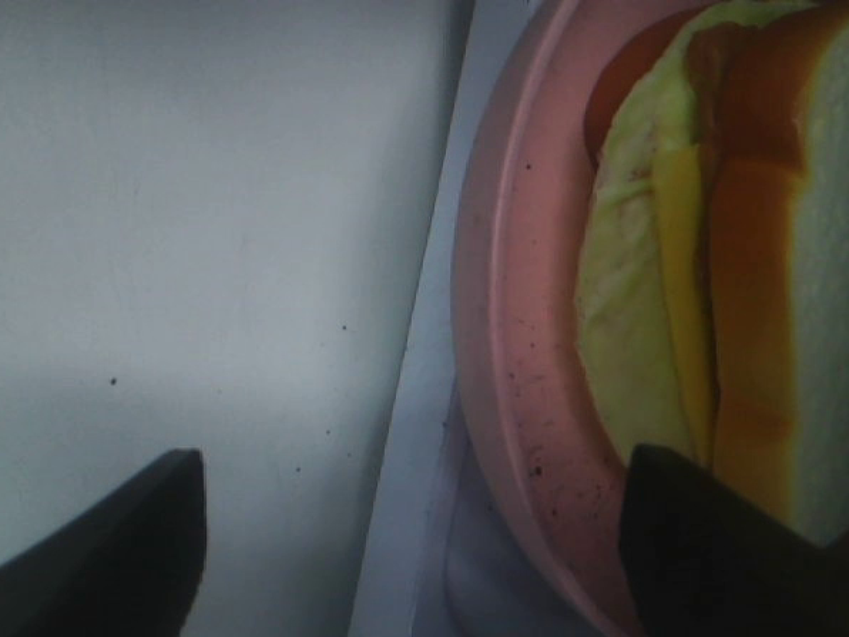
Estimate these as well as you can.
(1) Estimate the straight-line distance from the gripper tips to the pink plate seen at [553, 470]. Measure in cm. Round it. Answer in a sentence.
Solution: The straight-line distance between the gripper tips and the pink plate is 7 centimeters.
